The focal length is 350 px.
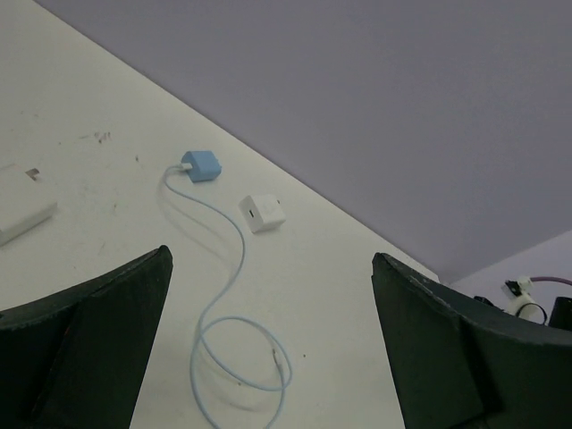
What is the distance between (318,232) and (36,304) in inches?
23.23

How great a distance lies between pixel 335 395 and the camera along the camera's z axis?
482 mm

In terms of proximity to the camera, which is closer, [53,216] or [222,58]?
[53,216]

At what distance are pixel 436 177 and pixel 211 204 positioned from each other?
45.5 cm

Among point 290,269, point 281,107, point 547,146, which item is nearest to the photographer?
point 290,269

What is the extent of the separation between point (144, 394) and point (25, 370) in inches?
11.91

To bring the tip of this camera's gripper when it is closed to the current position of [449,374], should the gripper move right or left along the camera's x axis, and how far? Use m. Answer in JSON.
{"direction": "right", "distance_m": 0.043}

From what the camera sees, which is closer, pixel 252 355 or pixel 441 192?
pixel 252 355

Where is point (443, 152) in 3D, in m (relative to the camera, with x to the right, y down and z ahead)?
(0.298, -0.121, 0.653)

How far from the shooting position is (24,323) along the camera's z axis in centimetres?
7.1

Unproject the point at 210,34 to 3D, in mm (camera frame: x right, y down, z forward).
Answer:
(-109, -267, 509)

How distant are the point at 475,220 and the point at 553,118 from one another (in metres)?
0.265

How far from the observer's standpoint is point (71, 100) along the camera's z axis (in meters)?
0.441

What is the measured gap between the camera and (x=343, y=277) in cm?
64.3

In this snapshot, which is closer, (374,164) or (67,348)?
(67,348)

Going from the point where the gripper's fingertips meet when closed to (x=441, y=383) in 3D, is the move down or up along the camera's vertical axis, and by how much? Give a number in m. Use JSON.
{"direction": "down", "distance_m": 0.022}

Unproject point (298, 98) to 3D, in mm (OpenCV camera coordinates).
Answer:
(22, -197, 582)

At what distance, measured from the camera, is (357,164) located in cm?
68.0

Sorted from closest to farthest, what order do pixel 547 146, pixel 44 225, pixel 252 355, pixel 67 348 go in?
pixel 67 348 < pixel 44 225 < pixel 252 355 < pixel 547 146

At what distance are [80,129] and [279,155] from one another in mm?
342

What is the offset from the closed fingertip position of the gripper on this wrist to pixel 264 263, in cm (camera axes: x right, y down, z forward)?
(-2.5, 5.2, 37.5)

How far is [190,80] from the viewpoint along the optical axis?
56.3 cm

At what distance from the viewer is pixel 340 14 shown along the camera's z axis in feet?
1.590

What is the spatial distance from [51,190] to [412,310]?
0.390 meters

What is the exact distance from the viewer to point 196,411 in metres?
0.348

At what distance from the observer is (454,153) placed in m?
0.654

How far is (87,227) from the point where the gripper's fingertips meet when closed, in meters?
0.301
